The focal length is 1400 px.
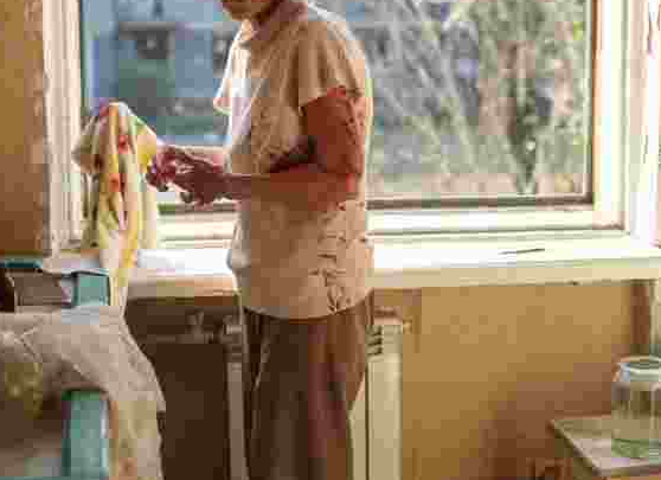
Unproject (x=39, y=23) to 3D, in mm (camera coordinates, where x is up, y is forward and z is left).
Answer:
(431, 2785, 578)

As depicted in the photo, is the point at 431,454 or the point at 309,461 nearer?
the point at 309,461

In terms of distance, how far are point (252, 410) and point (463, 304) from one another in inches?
26.9

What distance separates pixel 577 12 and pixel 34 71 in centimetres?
241

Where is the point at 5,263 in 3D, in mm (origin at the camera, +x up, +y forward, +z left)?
(-45, 2687, 620)

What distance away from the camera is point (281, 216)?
246cm

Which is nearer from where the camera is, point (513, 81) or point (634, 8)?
point (634, 8)

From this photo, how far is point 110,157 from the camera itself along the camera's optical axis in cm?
268

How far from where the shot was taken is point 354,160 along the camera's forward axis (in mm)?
2387

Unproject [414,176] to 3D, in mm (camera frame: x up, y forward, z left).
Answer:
(275, 6026, -359)

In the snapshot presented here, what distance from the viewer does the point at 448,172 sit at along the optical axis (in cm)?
585

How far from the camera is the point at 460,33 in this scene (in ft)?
19.1

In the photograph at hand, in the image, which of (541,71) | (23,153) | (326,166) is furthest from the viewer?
(541,71)

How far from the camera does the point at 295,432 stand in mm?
2550

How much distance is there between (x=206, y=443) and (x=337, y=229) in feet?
2.72

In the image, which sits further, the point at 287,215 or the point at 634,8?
the point at 634,8

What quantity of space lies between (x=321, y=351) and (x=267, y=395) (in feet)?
0.45

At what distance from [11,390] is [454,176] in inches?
160

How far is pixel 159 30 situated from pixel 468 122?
571 cm

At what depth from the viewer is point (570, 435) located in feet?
9.46

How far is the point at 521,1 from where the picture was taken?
17.9ft

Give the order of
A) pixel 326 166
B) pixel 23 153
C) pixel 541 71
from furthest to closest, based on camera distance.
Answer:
pixel 541 71, pixel 23 153, pixel 326 166

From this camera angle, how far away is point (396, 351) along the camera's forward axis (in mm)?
2951
